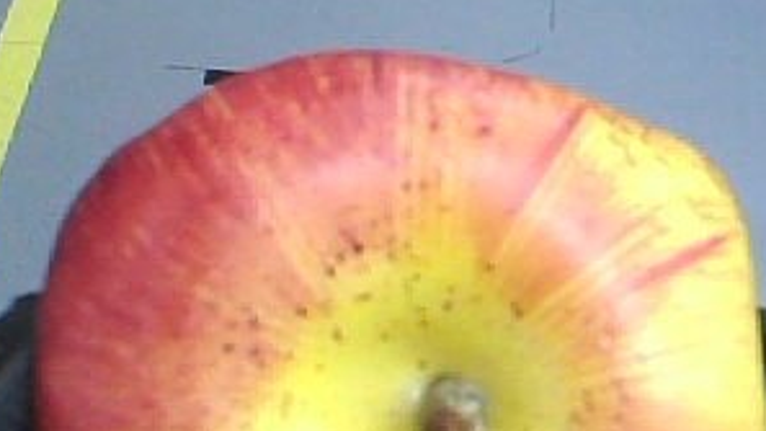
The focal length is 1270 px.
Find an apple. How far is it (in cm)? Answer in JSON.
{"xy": [406, 414], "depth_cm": 11.3}
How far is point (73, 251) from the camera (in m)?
0.11
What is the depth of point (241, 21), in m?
1.46
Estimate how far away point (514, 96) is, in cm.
12.4
